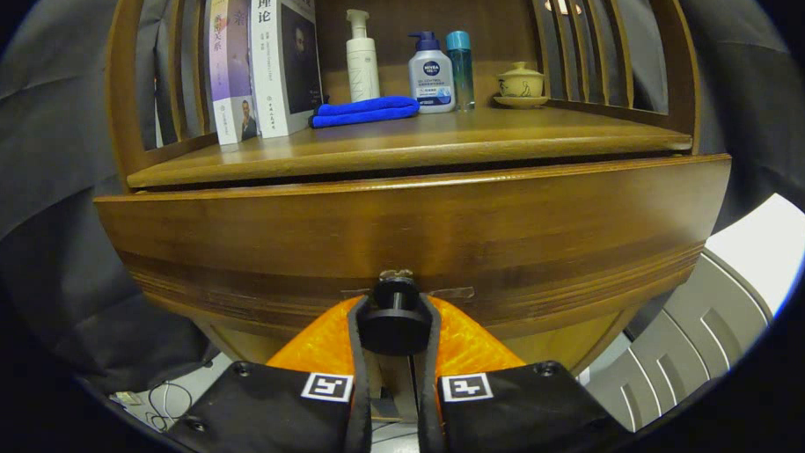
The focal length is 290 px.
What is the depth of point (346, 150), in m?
0.185
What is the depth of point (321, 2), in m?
0.435
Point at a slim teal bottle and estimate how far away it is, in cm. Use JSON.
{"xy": [459, 68], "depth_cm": 38.9}
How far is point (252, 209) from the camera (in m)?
0.156
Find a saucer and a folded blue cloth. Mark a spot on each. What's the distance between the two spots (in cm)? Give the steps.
Saucer: pixel (522, 103), depth ≈ 39.1 cm
Folded blue cloth: pixel (365, 112), depth ≈ 35.2 cm
Gap in the image plane ≈ 22.9 cm
Depth gap = 39.1 - 35.2 = 3.9 cm
Distance = √(gap in the image plane² + depth gap²) = √(22.9² + 3.9²) = 23.2 cm
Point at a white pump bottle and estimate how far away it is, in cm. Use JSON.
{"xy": [362, 63], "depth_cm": 38.5}
